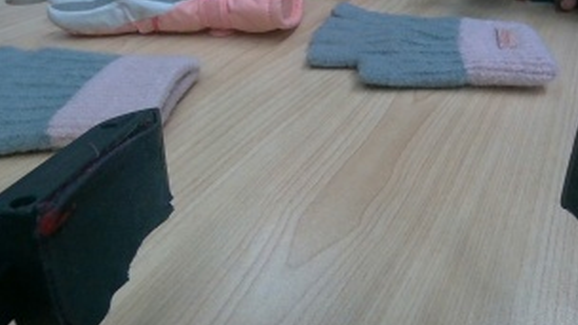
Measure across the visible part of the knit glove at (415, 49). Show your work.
Real size: about 15.8 cm
Edge pixels: (311, 38), (555, 66)
Size in the image = sqrt((555 - 311)^2 + (66 - 38)^2) = 246 px
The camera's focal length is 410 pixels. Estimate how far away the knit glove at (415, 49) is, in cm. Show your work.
Distance from the camera = focal length * real size / size in the image = 410 * 15.8 / 246 = 26.3 cm
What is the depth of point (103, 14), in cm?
30.5
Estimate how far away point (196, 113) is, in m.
0.23
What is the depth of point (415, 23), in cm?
31.0
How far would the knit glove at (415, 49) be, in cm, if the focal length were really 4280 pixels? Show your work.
Distance from the camera = focal length * real size / size in the image = 4280 * 15.8 / 246 = 274.9 cm
